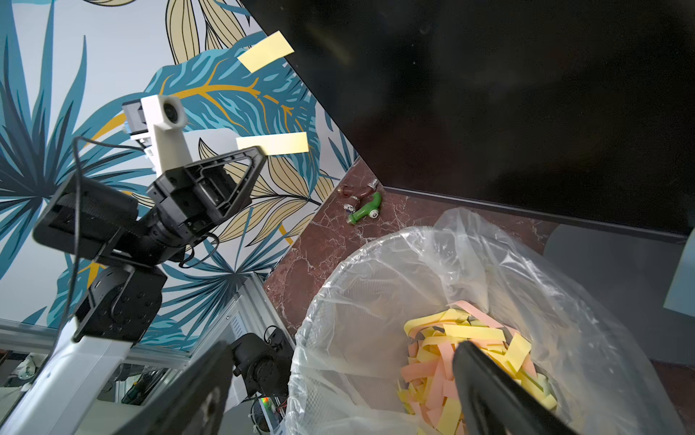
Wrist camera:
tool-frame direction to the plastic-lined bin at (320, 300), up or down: down
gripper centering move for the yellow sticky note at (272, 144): left 0.075 meters, up 0.034 meters
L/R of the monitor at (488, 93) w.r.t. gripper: right
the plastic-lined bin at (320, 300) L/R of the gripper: left
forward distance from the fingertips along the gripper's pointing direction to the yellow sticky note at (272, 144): 0.194 meters
